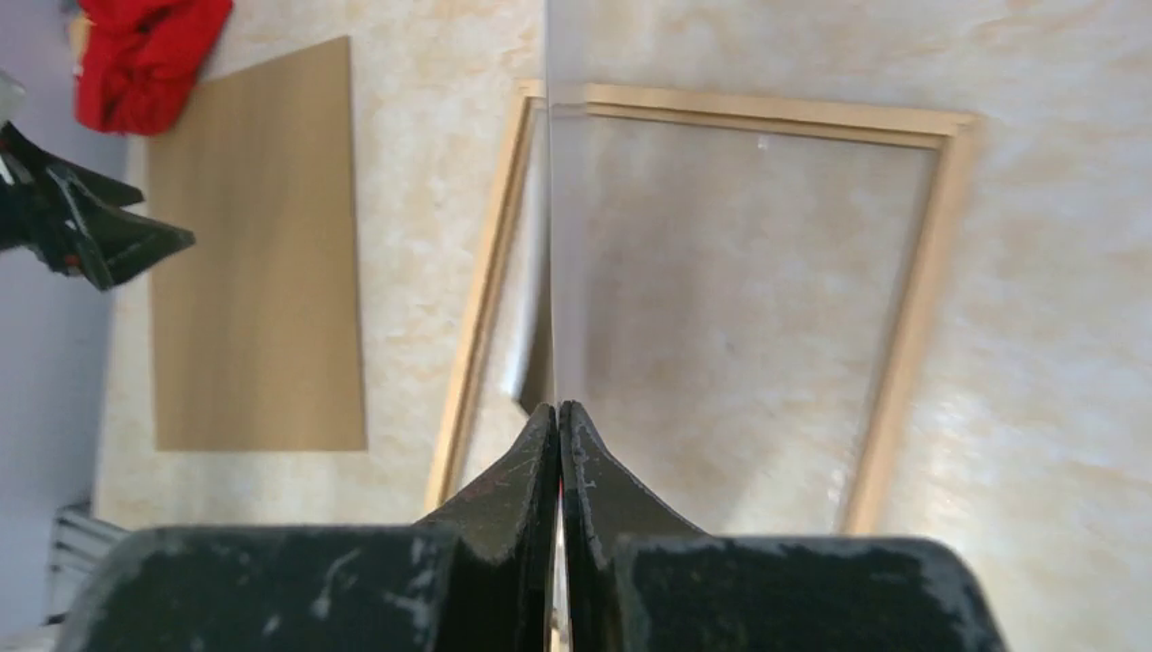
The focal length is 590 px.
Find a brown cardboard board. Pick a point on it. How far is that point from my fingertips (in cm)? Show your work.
Where the fingertips would meet: pixel (560, 411), depth: about 14.9 cm
Brown cardboard board: pixel (250, 166), depth: about 61.7 cm
Ahead = object depth - fingertip depth = 61.7 - 14.9 = 46.8 cm
Right of the fingertips: about -34.1 cm
Down from the fingertips: about -19.4 cm
Total distance = sqrt(ahead^2 + right^2 + down^2) = sqrt(46.8^2 + (-34.1)^2 + (-19.4)^2) = 61.1 cm
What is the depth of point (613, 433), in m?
0.462
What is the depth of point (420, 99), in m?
0.538
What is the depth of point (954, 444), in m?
0.375
